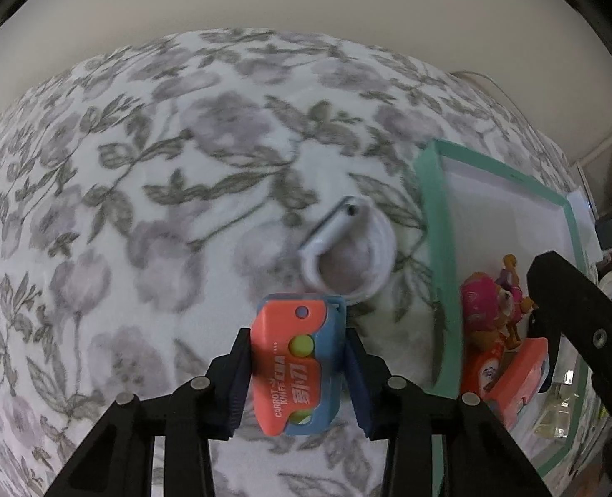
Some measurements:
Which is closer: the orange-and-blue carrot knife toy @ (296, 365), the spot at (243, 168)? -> orange-and-blue carrot knife toy @ (296, 365)
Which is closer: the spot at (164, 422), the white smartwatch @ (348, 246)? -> spot at (164, 422)
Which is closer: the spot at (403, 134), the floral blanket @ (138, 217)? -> floral blanket @ (138, 217)
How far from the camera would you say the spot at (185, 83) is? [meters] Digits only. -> 0.188
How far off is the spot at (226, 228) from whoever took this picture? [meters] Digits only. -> 0.149
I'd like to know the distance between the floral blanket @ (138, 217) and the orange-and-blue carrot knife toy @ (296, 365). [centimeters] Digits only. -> 13.7
